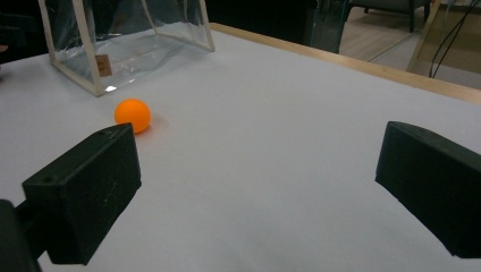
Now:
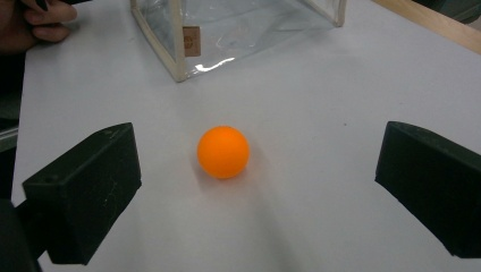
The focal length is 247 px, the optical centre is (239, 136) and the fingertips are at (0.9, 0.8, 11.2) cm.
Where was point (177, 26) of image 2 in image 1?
[90, 55]
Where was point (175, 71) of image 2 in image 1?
[94, 90]
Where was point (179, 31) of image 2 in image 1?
[93, 58]
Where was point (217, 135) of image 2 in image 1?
[126, 103]
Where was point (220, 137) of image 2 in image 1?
[128, 104]
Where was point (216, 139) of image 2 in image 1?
[125, 105]
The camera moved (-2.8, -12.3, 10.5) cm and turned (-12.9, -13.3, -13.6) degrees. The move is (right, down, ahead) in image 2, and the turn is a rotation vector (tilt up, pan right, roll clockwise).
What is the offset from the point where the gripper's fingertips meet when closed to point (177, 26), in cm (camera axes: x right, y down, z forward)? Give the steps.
Match in image 1: (90, 55)
Lens distortion: small
With the camera's turn undone = (90, 55) rotated by (12.9, 13.3, 13.6) degrees = (176, -28)
Shift in y = -28 − 26 = -54 px
Pixels from centre = -28 − 136 = -164 px
Depth = (focal length × move down − pixels from centre × move ahead) ÷ shift = (247 × (-12.3) − (-164) × 10.5) ÷ (-54) = (-3038.1 − (-1722)) ÷ (-54) = -1316.1 ÷ (-54) = 24.4 cm
Right of the camera ≈ -6.2 cm
Down from the camera ≈ -11.0 cm
Offset = (right, down, depth) − fingertips = (-6.2, -11.0, 24.4) − (0.9, 0.8, 11.2) = (-7.1, -11.8, 13.2) cm
Between the fingers? no
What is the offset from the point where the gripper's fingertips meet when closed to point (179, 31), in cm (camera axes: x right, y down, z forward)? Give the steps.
Match in image 1: (93, 58)
Lens distortion: small
With the camera's turn undone = (93, 58) rotated by (12.9, 13.3, 13.6) degrees = (179, -25)
Shift in y = -25 − 31 = -56 px
Pixels from centre = -25 − 136 = -161 px
Depth = (focal length × move down − pixels from centre × move ahead) ÷ shift = (247 × (-12.3) − (-161) × 10.5) ÷ (-56) = (-3038.1 − (-1690.5)) ÷ (-56) = -1347.6 ÷ (-56) = 24.1 cm
Right of the camera ≈ -5.9 cm
Down from the camera ≈ -10.4 cm
Offset = (right, down, depth) − fingertips = (-5.9, -10.4, 24.1) − (0.9, 0.8, 11.2) = (-6.8, -11.2, 12.9) cm
Between the fingers? no
